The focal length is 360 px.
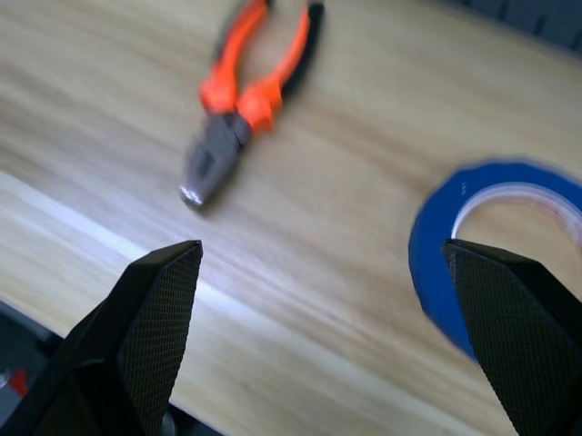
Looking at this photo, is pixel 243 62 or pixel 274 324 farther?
pixel 243 62

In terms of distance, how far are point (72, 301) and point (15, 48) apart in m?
0.15

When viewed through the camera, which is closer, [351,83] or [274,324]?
[274,324]

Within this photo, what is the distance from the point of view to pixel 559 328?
0.06m

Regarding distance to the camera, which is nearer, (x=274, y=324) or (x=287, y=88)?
(x=274, y=324)

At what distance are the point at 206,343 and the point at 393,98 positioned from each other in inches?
6.71

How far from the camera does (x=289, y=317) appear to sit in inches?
6.72

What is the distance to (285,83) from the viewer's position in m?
0.21

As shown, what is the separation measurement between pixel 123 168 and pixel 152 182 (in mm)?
18

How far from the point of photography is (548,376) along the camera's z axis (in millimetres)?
63

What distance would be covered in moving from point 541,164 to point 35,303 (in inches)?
10.82

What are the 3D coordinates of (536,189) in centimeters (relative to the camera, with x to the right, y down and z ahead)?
(14.0, -1.6, 19.7)

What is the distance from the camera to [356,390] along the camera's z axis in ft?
0.54

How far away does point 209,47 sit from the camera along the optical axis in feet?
0.71

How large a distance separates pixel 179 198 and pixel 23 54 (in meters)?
0.13

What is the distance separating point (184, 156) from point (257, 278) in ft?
0.25

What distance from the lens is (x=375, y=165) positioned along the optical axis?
19.7 centimetres

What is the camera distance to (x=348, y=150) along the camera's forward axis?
0.654 ft

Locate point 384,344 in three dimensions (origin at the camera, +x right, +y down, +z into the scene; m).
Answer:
(0.047, 0.060, 0.169)

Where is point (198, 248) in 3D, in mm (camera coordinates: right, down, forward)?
(-24, 8, 98)

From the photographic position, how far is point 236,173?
7.54 inches
